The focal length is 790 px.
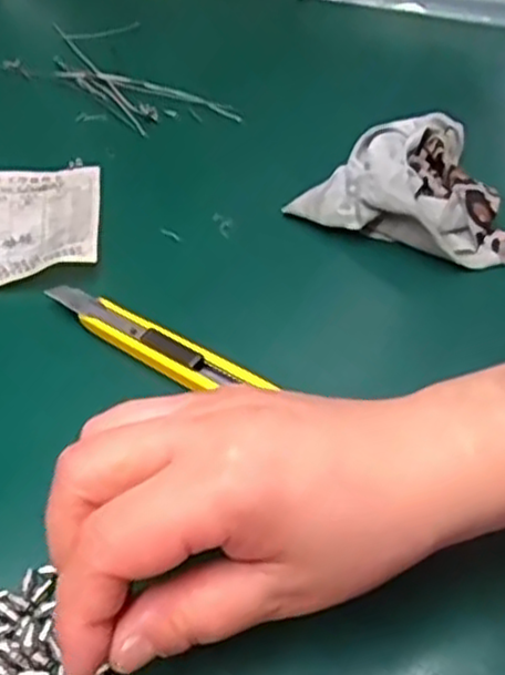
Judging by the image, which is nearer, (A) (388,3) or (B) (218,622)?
(B) (218,622)

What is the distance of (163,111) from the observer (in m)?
0.475

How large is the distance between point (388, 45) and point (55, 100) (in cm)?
23.1

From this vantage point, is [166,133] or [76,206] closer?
[76,206]

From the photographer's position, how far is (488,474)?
23.0 centimetres

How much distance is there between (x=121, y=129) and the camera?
46.9cm

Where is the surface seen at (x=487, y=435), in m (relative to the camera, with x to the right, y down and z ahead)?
(0.072, 0.030, 0.236)

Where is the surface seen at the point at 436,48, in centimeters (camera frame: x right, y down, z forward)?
(12.4, -19.3, 52.9)

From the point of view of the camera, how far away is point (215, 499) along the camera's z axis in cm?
20.5

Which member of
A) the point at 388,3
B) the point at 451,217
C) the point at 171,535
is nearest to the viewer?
the point at 171,535

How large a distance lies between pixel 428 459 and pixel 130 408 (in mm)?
92

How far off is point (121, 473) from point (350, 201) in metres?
0.220

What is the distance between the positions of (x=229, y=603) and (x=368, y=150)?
0.929 ft

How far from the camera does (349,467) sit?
21.5 centimetres

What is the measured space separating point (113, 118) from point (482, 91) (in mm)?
242

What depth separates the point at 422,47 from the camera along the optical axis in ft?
1.750

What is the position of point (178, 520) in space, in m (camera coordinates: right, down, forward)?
(-0.019, 0.048, 0.205)

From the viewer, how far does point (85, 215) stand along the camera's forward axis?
39.9cm

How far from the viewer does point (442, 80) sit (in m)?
0.538

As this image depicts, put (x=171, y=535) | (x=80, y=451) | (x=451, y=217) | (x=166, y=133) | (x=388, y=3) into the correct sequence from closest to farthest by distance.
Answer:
(x=171, y=535), (x=80, y=451), (x=451, y=217), (x=166, y=133), (x=388, y=3)

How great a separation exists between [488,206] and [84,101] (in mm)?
250

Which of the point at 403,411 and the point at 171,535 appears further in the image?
the point at 403,411

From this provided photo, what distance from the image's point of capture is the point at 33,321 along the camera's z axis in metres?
0.363
